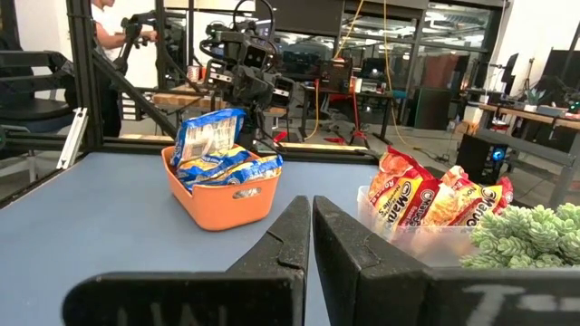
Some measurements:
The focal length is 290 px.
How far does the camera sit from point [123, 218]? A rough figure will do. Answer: 39 cm
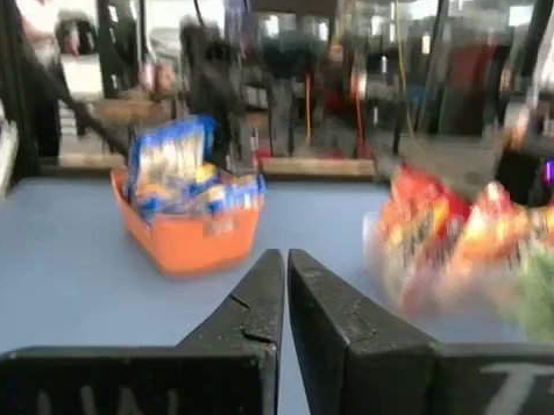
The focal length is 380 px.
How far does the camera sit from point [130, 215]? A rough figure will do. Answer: 46 cm
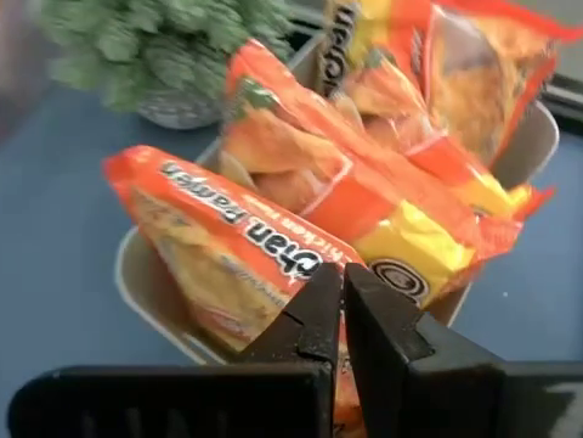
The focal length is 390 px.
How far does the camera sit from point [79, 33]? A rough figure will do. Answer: 20 cm
